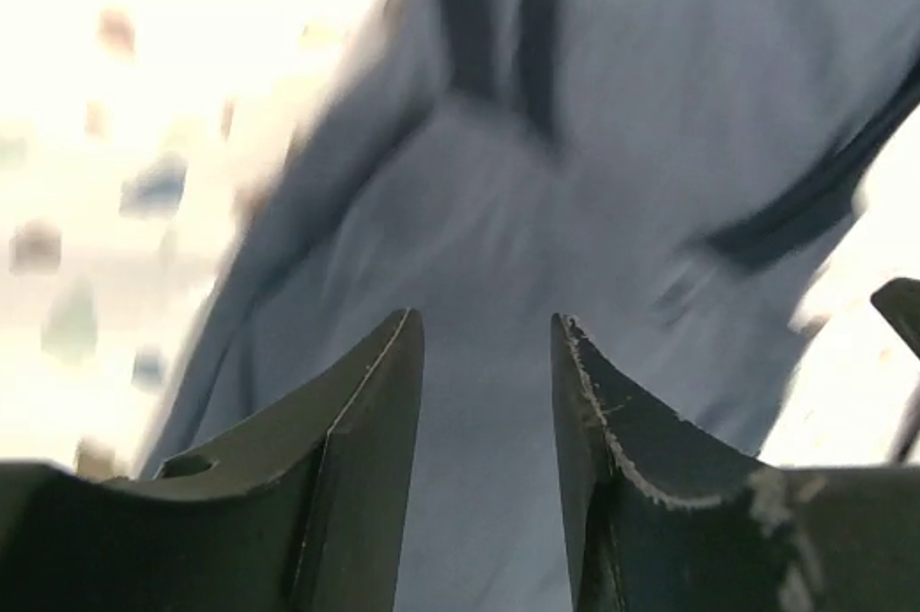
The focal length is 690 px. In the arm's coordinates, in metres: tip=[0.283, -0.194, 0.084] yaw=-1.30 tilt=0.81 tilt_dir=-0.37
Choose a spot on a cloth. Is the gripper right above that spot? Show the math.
Cloth: at (682, 4)
Where the gripper would land: (360, 244)
Gap right in the image ≈ 0.130 m
Gap up in the image ≈ 0.076 m
Image right, in the arm's axes = (cos(yaw), sin(yaw)) = (cos(-1.30), sin(-1.30)) = (0.267, -0.964)
Image up, in the arm's axes = (-sin(yaw), cos(yaw)) = (0.964, 0.267)
Move = gap right * image right + gap up * image up = 0.130 * (0.267, -0.964) + 0.076 * (0.964, 0.267) = (0.108, -0.105) m
Goal = tip + move = (0.283, -0.194) + (0.108, -0.105) = (0.391, -0.299) m
Distance to move = sqrt(0.108^2 + (-0.105)^2) = 0.151 m
Lined up (within 0.02 m)? 0.151 >= 0.02, so no
